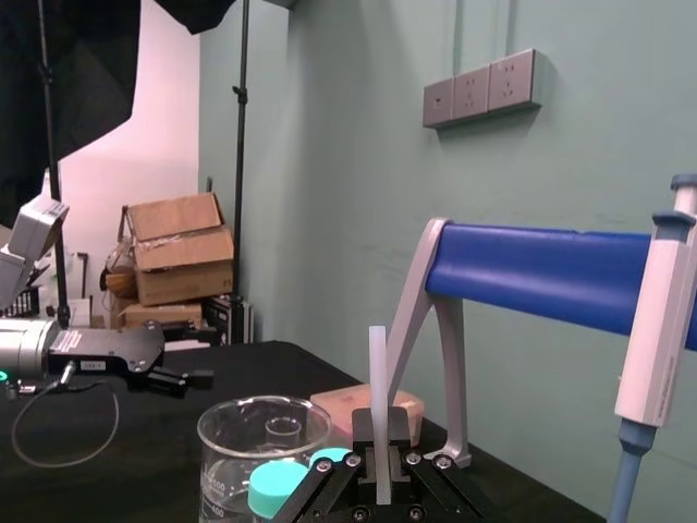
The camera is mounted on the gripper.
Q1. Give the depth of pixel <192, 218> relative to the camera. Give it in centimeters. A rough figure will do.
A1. About 186 centimeters from the camera.

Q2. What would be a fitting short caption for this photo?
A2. Robot gripper at a lab bench with a beaker and pipette stand

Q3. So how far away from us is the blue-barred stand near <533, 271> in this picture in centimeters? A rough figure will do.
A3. The blue-barred stand near <533, 271> sits about 33 centimeters away.

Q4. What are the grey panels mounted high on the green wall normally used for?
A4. Plugging in electrical devices

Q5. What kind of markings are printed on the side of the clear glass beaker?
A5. White measurement graduations

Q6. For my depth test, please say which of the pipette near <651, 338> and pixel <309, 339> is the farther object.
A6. The farther one is pixel <309, 339>.

